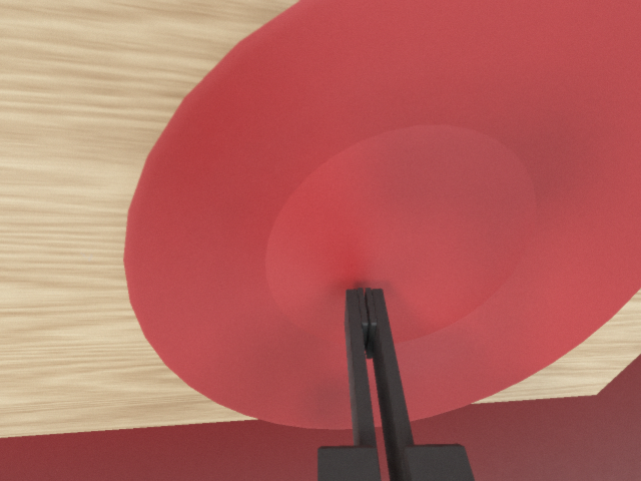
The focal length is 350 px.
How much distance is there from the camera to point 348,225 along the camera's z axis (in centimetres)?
12.6

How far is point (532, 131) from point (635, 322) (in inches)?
6.64

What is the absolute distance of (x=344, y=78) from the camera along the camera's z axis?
3.39 inches

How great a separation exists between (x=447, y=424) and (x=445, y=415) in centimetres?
1.5

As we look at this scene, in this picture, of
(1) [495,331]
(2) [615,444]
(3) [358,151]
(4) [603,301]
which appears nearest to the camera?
(3) [358,151]

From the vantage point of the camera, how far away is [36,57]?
8.6cm

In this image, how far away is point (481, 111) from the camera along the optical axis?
0.105m

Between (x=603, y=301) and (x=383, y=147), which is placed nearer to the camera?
(x=383, y=147)

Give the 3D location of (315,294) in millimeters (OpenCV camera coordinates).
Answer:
(-2, 22, 144)

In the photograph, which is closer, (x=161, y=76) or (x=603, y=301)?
(x=161, y=76)

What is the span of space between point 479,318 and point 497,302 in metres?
0.012

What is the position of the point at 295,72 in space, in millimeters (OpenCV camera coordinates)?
(-6, -39, 80)

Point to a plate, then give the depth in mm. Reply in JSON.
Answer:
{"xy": [396, 194], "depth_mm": 121}

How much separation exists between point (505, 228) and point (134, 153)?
0.445 feet

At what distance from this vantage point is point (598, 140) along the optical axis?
110 mm

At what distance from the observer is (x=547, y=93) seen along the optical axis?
99mm

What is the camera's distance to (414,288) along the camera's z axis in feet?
0.495

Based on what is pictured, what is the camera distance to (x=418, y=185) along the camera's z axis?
0.120m
